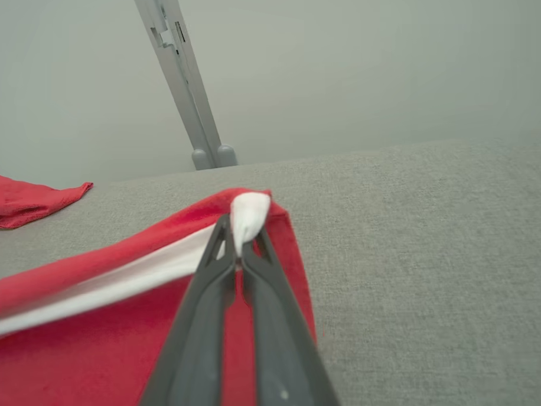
> What's the distance to the grey metal post at (181, 87) from the camera position? Reply in plain English.
Roughly 22.9 in.
> is the camera less than 3 in away from the surface at (478, 311)
Answer yes or no.
no
> Is the separation between the surface at (458, 354) and the camera under 20 in? Answer yes or no.
yes
> What's the distance from my viewpoint to the surface at (391, 260)? Reply in plain English.
Its depth is about 8.9 in.
> Distance from camera to the surface at (74, 208): does it exceed 20 in? Answer yes or no.
no
> Camera-wise, the surface at (172, 106) or the surface at (59, 241), which is closer? Reply in plain English.
The nearer one is the surface at (59, 241).
> The surface at (477, 19): less than 35 in from camera? Answer yes or no.
yes
